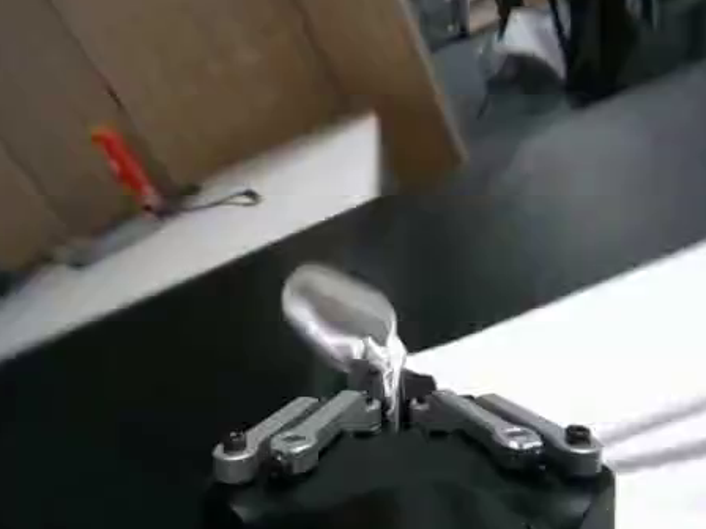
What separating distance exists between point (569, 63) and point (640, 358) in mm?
1749

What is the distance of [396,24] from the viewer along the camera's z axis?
938mm

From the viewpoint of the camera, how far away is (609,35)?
4.735 feet

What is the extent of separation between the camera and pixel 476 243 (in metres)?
0.437

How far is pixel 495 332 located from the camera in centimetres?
33.6

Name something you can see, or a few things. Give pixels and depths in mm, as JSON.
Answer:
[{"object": "shirt", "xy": [700, 347], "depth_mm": 239}]

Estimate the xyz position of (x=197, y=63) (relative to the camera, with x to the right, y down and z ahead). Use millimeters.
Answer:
(-383, -497, 1284)

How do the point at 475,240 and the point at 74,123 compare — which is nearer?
the point at 475,240

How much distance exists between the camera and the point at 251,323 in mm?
503

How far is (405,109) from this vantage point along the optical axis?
109.6cm

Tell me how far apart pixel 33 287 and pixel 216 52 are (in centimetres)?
69.0

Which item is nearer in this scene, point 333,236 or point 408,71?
point 333,236

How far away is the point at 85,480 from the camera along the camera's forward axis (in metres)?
0.410

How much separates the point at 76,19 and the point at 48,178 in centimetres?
52.0

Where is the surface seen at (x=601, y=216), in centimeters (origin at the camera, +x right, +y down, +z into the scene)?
(18.8, -3.6, 38.7)

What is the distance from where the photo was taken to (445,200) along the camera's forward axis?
0.530m

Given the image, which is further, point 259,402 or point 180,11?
point 180,11

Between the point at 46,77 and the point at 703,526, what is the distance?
1520 mm
